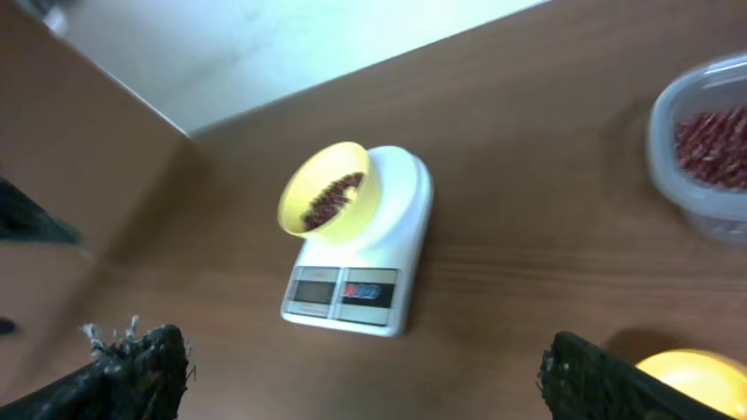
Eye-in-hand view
The left/right gap between the gripper fingers and the scale at (348, 289) measures 2.4 centimeters to the left.
The yellow bowl at (341, 161) lies ahead of the gripper tips, along the gripper axis, by 35.5 centimeters.
The gripper's remaining advance to be level with the scale at (348, 289) is 24.8 centimeters.
The yellow bowl at (341, 161) is positioned to the gripper's left.
